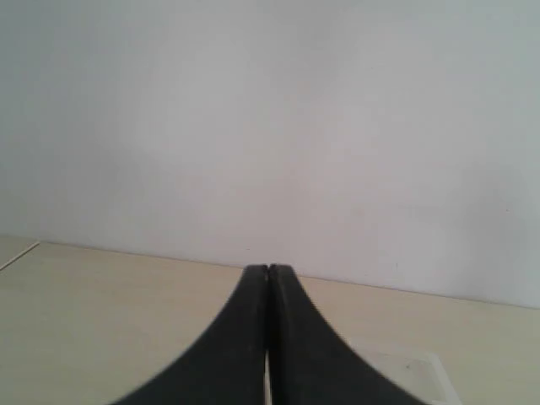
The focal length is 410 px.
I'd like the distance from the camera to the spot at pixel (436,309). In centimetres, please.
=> 65.1
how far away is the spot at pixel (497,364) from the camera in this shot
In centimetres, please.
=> 53.1
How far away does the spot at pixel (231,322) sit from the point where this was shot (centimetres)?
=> 8.4
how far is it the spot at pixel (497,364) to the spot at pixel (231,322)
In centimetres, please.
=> 57.4
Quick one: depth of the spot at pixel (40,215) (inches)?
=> 26.3
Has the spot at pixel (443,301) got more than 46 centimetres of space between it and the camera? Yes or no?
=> yes
